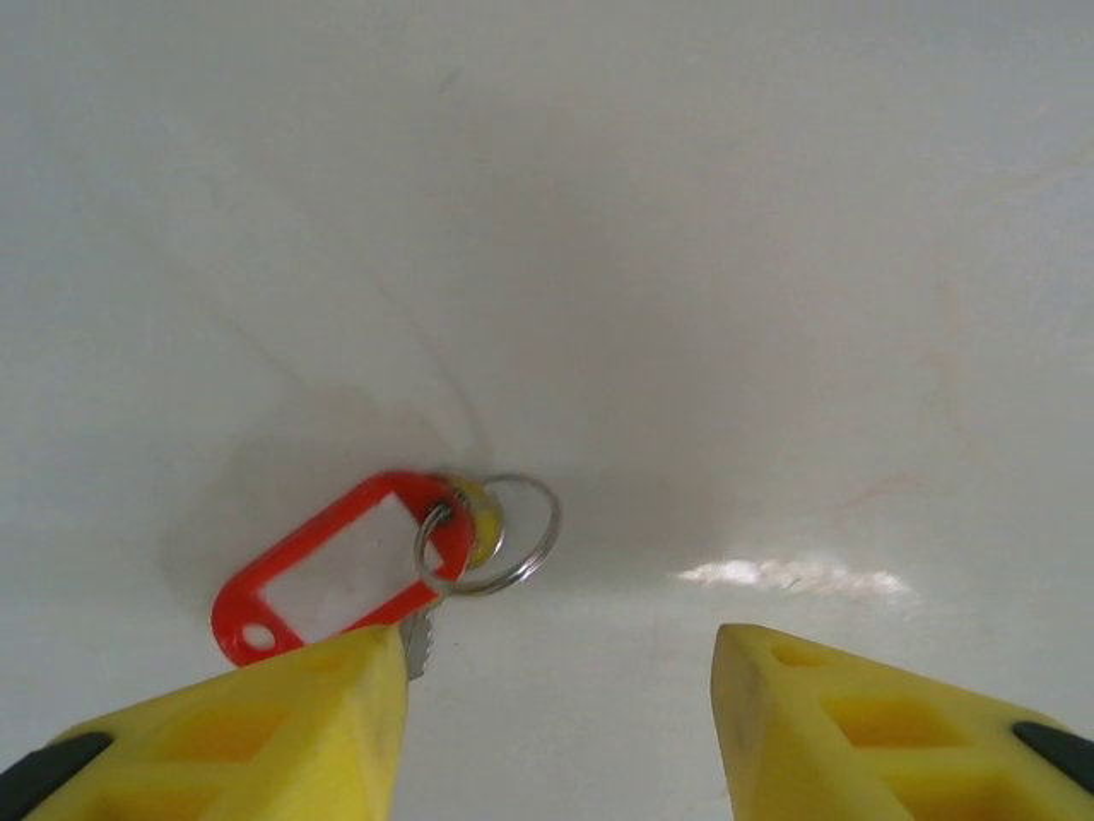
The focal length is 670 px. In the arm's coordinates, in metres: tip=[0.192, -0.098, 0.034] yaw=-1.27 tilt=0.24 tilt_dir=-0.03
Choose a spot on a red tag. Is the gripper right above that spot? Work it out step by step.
Red tag: pixel (334, 580)
Spot straight below the gripper: (548, 587)
Gap right in the picture ≈ -0.036 m
Gap up in the picture ≈ 0.003 m
Picture right, in the arm's axes = (cos(yaw), sin(yaw)) = (cos(-1.27), sin(-1.27)) = (0.296, -0.955)
Picture up, in the arm's axes = (-sin(yaw), cos(yaw)) = (0.955, 0.296)
Move = gap right * picture right + gap up * picture up = -0.036 * (0.296, -0.955) + 0.003 * (0.955, 0.296) = (-0.008, 0.035) m
Target = tip + move = (0.192, -0.098) + (-0.008, 0.035) = (0.184, -0.063) m
Distance to move = sqrt((-0.008)^2 + 0.035^2) = 0.036 m
Lined up (within 0.02 m)? 0.036 >= 0.02, so no
